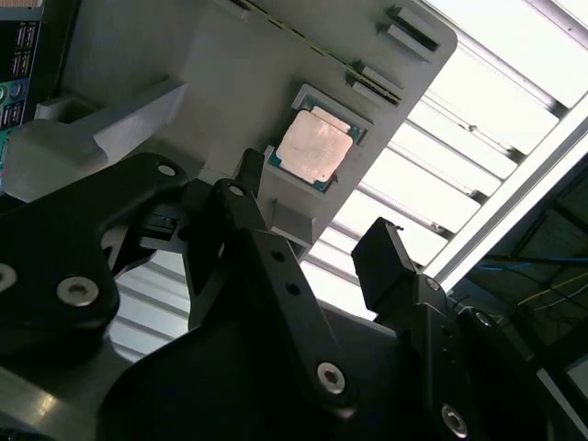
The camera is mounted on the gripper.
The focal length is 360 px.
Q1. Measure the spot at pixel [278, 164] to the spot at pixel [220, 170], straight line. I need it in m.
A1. 0.047 meters.

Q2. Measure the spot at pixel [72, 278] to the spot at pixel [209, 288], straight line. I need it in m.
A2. 0.040 meters.

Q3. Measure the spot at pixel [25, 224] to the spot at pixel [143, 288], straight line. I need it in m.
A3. 0.294 meters.

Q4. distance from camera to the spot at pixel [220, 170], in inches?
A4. 10.8 inches.

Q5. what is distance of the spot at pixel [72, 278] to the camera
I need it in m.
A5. 0.062 meters.

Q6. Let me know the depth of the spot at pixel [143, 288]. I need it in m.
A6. 0.340 meters.

